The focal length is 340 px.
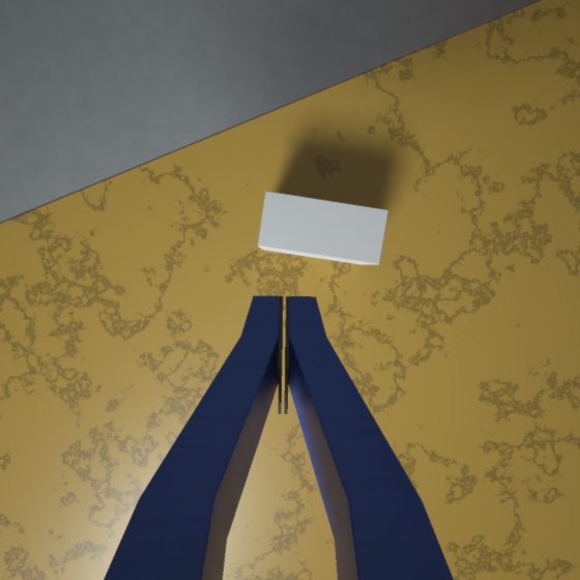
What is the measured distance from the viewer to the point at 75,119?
1.098m

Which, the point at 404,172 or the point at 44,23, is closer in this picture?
the point at 404,172

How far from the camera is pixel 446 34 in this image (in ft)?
3.591

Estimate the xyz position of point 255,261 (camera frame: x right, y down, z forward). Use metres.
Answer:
(-0.028, -0.023, 0.278)

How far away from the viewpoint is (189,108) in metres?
1.100

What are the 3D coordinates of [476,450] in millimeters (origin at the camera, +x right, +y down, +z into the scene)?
(161, 138, 292)

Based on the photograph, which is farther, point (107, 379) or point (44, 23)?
point (44, 23)

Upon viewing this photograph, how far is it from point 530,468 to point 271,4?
1.350 metres

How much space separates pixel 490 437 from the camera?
292mm

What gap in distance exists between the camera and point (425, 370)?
0.940ft

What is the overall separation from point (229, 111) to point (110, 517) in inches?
44.22

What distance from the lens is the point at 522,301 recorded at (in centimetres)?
28.3

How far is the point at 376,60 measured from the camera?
1097 mm

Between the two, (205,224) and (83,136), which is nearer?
(205,224)

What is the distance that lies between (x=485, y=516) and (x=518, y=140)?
0.320 m

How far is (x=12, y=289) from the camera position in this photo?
0.908 ft

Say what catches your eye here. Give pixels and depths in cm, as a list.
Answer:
- block [322, 229]: 22.4 cm

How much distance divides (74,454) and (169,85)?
1154 millimetres
